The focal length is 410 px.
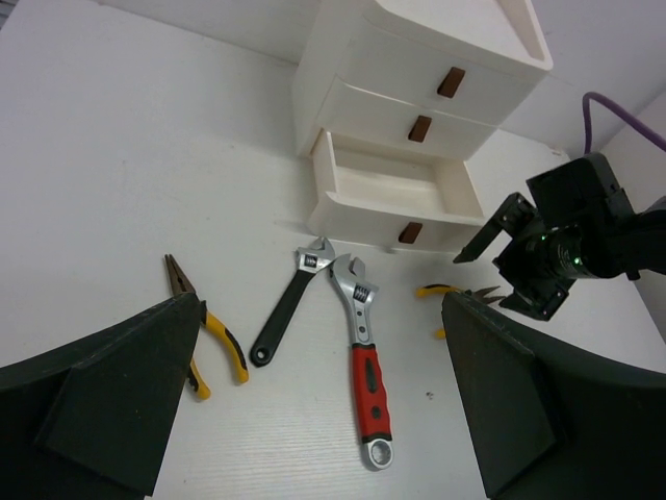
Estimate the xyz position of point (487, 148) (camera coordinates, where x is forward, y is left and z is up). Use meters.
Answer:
(0.817, -0.306, 0.216)

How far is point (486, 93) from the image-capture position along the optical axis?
522 mm

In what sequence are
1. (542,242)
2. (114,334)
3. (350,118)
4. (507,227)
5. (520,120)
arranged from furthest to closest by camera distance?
(520,120)
(350,118)
(507,227)
(542,242)
(114,334)

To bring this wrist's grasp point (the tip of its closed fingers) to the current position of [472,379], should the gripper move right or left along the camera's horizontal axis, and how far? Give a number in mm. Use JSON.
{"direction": "right", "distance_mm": 46}

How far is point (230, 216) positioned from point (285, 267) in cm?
9.4

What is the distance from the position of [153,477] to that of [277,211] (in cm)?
43.7

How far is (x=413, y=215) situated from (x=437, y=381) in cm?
20.8

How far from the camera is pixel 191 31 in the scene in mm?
660

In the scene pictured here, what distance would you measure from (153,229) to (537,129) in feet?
2.763

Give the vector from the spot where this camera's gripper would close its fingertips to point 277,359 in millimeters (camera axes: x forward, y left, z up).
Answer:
(282, 56, -94)

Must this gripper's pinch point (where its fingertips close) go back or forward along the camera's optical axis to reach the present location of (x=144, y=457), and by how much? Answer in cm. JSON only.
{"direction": "back", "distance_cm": 4.1}

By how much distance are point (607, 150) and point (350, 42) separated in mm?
794

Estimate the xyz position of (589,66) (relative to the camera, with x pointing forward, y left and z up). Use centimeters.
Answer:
(78.0, -49.3, 36.8)

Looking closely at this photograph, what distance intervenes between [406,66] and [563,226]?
0.825 feet

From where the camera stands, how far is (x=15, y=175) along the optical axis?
0.428m

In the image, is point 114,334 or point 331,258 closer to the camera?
point 114,334

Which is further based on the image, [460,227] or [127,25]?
[127,25]

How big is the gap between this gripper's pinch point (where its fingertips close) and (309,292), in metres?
0.343

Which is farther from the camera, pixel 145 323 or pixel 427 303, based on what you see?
pixel 427 303

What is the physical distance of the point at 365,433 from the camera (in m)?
0.418

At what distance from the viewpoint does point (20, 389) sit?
6.7 cm

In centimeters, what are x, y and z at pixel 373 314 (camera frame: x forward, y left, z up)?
(50.8, -4.6, -7.3)

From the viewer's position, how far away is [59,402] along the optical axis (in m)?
0.076

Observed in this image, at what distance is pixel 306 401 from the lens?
0.420 meters

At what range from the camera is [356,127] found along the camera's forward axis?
0.548 m

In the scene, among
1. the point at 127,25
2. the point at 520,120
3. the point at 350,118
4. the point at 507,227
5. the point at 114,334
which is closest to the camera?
the point at 114,334

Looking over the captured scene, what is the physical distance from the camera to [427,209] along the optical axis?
2.121 ft
